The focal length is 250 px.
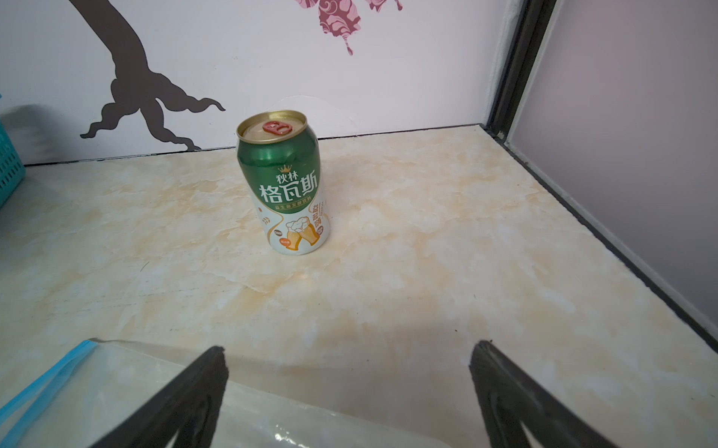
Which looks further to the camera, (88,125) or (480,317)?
(88,125)

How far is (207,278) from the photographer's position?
0.235 metres

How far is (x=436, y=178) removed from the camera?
1.082ft

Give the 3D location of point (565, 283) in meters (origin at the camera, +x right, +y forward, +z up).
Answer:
(0.172, 0.221, -0.046)

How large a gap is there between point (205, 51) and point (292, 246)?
34.9 centimetres

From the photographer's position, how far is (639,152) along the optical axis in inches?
10.67

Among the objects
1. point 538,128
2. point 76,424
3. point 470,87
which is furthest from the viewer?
point 470,87

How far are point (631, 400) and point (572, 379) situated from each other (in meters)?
0.029

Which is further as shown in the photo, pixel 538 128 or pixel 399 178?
pixel 538 128

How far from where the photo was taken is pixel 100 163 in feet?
1.288

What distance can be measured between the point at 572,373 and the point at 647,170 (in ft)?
0.743

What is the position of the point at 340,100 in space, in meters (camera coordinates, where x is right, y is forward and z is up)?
(-0.033, 0.431, 0.202)

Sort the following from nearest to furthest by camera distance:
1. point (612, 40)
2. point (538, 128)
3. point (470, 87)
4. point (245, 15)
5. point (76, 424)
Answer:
point (76, 424) < point (612, 40) < point (245, 15) < point (538, 128) < point (470, 87)

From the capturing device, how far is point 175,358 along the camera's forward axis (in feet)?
0.613

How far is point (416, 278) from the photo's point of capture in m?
0.229

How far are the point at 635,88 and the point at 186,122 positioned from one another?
609 millimetres

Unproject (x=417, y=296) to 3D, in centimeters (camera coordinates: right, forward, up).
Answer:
(4.9, 21.8, -5.6)

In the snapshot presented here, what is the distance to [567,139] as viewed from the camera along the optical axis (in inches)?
13.80

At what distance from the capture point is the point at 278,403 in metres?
0.168

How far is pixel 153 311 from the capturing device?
0.213 meters

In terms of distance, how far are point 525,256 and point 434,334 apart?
0.388ft

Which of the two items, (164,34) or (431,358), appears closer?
(431,358)

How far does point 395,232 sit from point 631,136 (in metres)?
0.268
